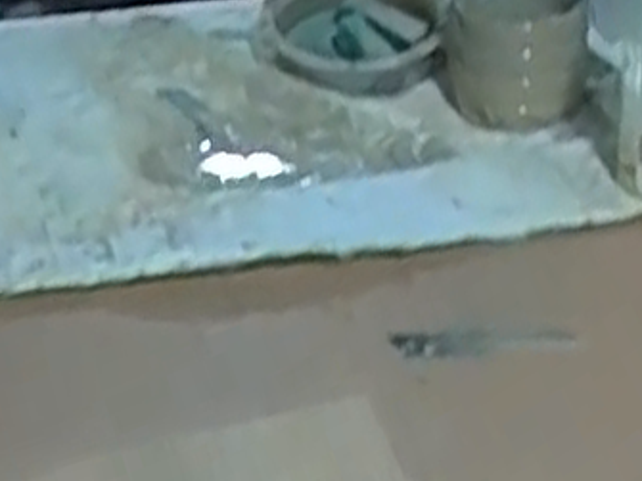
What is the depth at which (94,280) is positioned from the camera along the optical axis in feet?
2.451

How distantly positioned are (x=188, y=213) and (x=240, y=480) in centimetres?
25.9

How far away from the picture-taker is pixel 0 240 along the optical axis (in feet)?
2.651

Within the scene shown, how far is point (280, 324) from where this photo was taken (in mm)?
711

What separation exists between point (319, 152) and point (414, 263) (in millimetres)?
140

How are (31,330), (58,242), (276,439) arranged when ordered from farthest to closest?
1. (58,242)
2. (31,330)
3. (276,439)

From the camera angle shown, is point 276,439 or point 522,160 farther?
point 522,160

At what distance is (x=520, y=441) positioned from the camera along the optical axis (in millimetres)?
647

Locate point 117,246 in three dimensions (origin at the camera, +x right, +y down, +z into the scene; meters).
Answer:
(-0.109, 0.003, 0.756)

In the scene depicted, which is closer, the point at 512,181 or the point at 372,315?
the point at 372,315

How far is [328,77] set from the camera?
2.996 feet

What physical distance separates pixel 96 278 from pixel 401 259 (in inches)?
6.46

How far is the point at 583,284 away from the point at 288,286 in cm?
15.6

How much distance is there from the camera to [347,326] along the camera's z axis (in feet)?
2.326

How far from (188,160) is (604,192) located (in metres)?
0.252

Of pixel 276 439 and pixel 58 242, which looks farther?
pixel 58 242

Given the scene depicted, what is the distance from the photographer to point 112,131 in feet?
2.889

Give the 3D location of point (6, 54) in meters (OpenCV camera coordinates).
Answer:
(-0.217, -0.129, 0.975)

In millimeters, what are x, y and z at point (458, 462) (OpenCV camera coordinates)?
(63, 101, 633)

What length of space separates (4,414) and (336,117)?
34.2cm

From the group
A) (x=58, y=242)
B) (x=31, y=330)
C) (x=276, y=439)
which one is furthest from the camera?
(x=58, y=242)

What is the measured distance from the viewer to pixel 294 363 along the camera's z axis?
0.675m

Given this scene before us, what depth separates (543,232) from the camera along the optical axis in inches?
30.93
